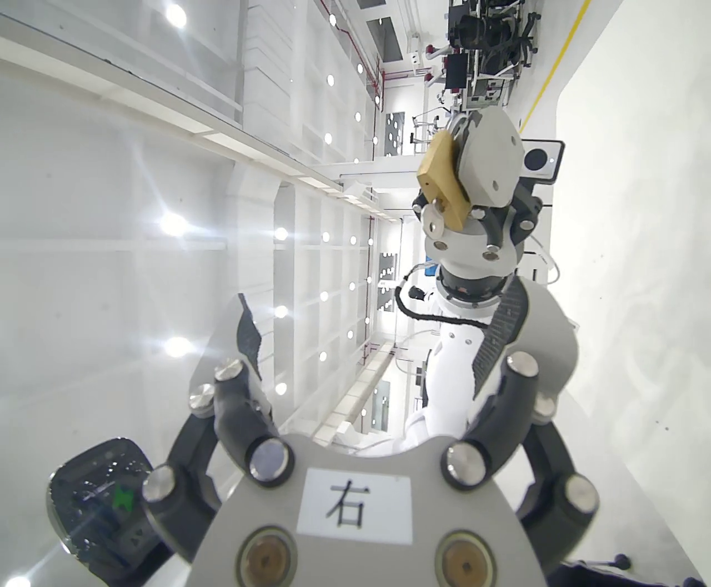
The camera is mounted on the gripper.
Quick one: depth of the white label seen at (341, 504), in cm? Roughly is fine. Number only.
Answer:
6
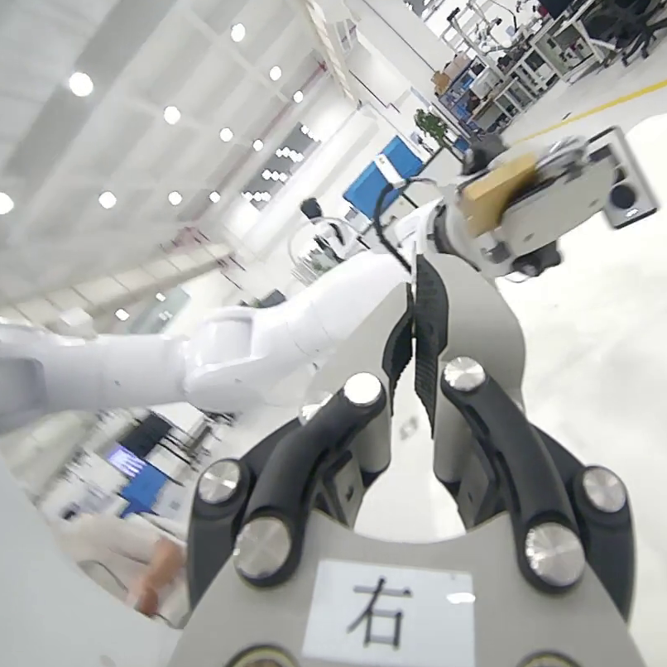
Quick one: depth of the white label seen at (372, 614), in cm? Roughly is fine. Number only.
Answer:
6
